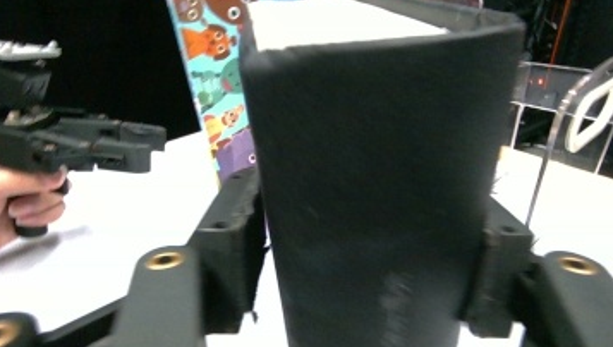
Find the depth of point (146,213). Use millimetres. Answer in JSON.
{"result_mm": 404}

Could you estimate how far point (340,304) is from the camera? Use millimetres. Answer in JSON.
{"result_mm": 71}

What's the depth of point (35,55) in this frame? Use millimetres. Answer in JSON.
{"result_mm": 302}

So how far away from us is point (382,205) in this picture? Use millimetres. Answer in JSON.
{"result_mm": 61}

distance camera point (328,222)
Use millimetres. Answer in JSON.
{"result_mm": 63}

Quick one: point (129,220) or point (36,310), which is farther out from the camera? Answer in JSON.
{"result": "point (129,220)"}

